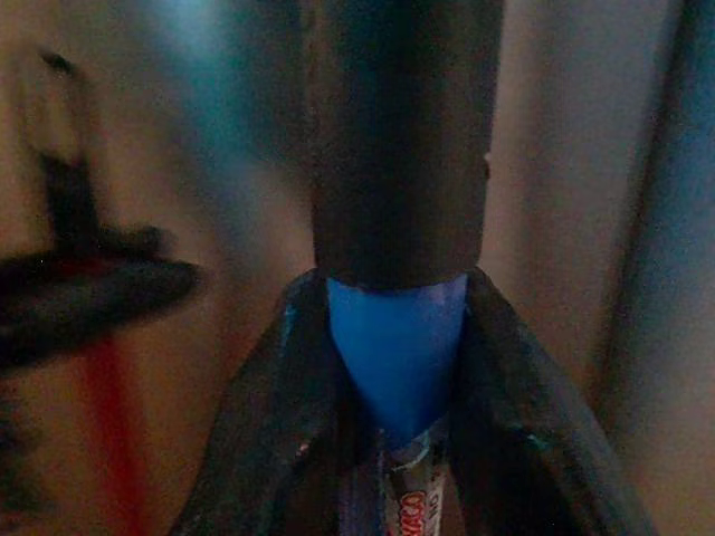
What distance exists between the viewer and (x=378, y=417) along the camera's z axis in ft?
0.231

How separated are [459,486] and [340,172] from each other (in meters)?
0.056

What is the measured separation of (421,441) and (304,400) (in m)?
0.024

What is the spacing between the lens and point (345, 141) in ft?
0.186

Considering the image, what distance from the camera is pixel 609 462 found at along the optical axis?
5.7 cm

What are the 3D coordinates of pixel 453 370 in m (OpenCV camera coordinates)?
(0.015, 0.017, 0.071)

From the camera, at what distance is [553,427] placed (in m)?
0.058

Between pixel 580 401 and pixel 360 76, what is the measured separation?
53mm

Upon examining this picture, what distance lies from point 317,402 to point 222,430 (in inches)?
0.53

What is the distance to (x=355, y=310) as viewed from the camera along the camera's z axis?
6.4cm

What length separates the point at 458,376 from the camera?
0.234ft

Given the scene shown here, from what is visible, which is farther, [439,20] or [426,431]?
[426,431]

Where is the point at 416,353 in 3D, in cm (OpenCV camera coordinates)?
(0.8, 1.3, 6.5)

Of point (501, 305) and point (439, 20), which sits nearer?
point (439, 20)

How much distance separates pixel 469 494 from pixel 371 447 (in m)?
0.017

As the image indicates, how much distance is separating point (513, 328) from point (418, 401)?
0.062ft

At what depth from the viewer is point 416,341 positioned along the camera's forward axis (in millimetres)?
64

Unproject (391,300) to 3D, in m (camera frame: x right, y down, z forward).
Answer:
(0.004, 0.005, 0.062)

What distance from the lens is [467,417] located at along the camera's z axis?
0.068m

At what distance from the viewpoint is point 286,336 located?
69mm
